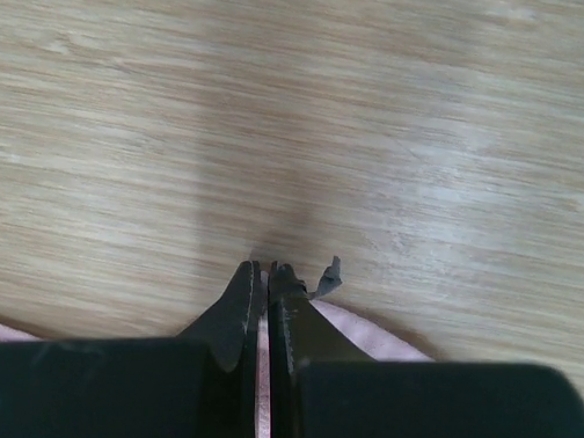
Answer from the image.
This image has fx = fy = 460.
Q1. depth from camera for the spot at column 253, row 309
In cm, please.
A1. 10.3 cm

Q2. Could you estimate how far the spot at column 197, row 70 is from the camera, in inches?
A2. 5.1 in

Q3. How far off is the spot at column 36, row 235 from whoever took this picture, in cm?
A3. 15.0 cm

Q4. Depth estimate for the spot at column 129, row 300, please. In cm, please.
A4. 15.7 cm

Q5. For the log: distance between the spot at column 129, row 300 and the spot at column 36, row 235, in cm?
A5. 3.8 cm

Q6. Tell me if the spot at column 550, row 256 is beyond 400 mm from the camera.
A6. No

